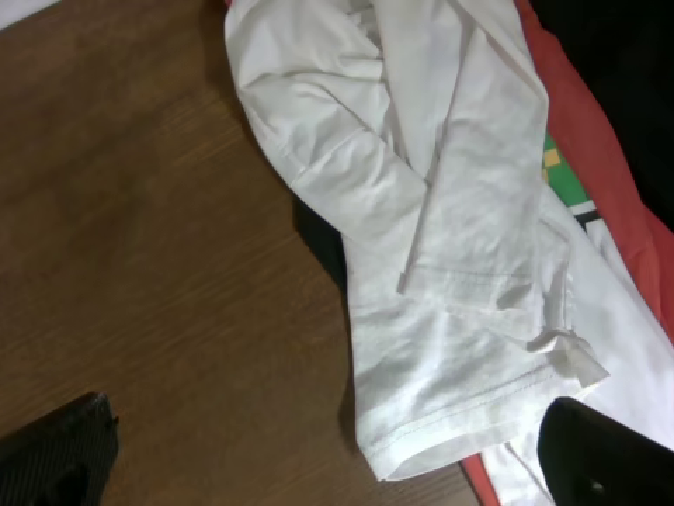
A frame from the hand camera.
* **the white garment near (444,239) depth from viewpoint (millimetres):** 266
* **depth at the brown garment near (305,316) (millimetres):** No brown garment in view.
